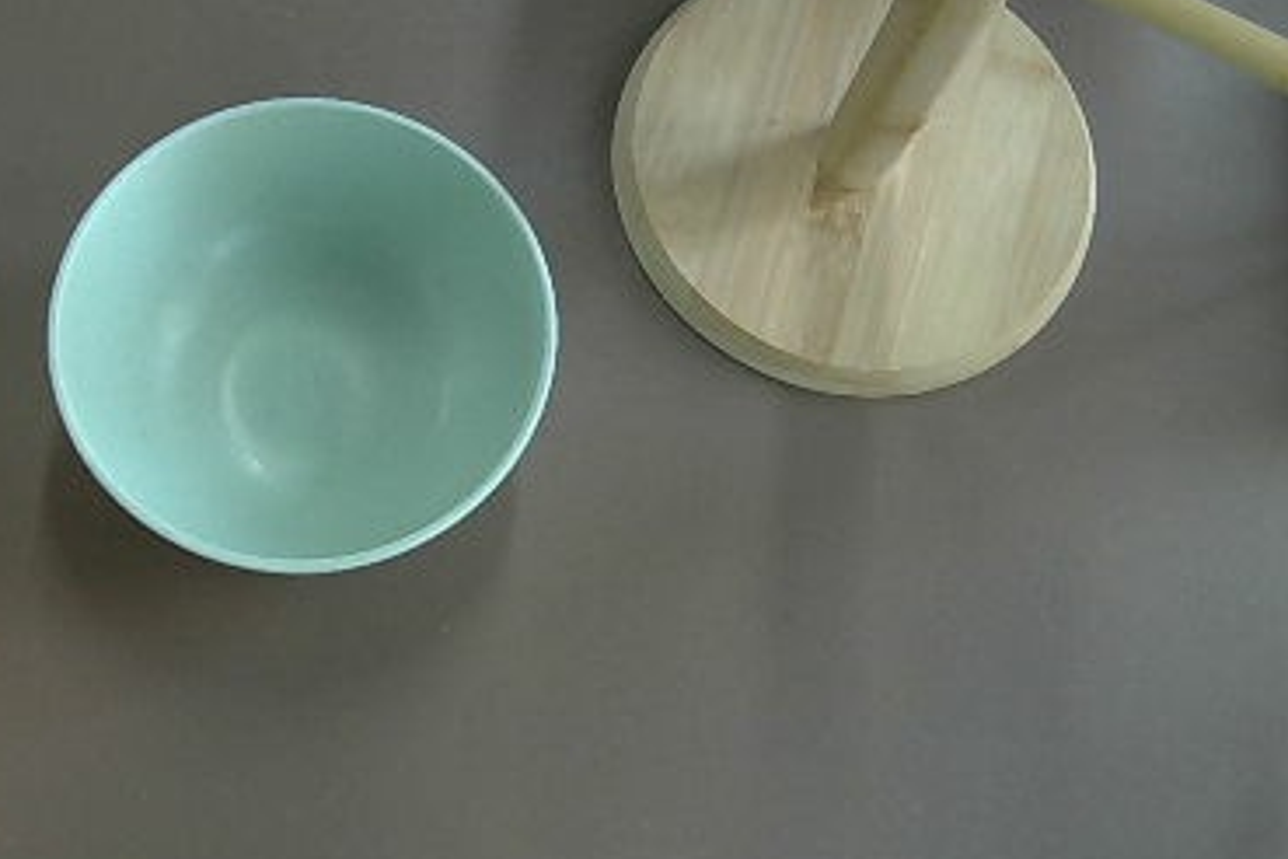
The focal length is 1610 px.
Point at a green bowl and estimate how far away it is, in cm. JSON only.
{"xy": [301, 305], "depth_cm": 47.4}
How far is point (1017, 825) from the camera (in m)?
0.451
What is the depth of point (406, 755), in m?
0.450
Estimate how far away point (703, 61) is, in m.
0.507
